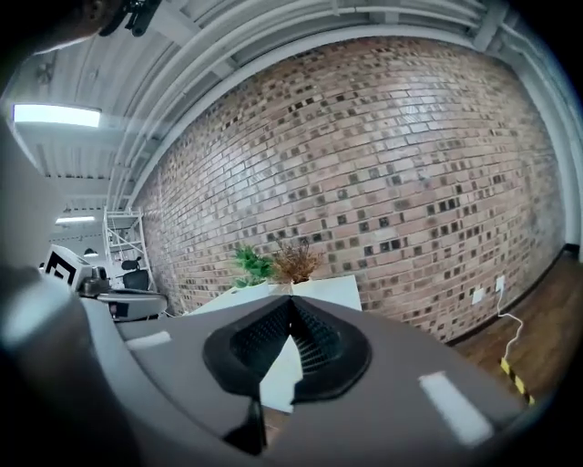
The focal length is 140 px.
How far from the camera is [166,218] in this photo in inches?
47.70

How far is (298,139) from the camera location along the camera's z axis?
0.686 metres

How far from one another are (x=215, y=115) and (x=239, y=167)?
2.132 feet

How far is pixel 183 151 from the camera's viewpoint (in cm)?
104.8

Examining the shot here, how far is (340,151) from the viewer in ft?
2.044

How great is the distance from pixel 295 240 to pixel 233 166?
2.113ft

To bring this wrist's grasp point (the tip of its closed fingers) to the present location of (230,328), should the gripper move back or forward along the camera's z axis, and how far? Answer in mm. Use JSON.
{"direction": "back", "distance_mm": 56}

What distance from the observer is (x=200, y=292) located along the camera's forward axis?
1.083 meters

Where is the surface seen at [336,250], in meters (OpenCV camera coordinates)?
(0.220, 0.105, 0.672)

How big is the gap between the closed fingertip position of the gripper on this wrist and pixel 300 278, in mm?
461

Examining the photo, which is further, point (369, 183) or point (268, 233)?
point (268, 233)

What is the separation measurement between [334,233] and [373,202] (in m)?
0.245

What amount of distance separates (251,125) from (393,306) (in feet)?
4.556

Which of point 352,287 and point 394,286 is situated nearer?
point 352,287

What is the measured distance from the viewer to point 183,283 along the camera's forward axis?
1.186 m

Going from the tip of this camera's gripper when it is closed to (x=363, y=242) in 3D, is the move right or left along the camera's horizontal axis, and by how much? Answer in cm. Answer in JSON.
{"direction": "right", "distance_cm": 34.8}

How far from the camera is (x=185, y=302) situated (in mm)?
1227

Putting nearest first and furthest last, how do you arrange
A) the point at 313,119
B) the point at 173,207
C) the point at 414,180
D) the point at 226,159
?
the point at 414,180
the point at 313,119
the point at 226,159
the point at 173,207

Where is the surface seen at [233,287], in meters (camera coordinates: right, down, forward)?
(-0.419, 0.414, 0.892)

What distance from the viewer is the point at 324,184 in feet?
2.183

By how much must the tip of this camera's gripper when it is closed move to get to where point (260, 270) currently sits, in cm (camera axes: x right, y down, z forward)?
(-14.5, 13.7, 51.0)

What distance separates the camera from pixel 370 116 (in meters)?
0.547

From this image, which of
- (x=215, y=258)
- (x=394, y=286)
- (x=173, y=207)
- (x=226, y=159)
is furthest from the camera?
(x=173, y=207)

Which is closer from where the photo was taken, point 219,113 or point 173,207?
point 219,113

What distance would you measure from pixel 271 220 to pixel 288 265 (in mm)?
328

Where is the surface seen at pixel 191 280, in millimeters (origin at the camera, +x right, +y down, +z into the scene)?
(-978, 494, 1117)

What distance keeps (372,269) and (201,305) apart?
1.476 m
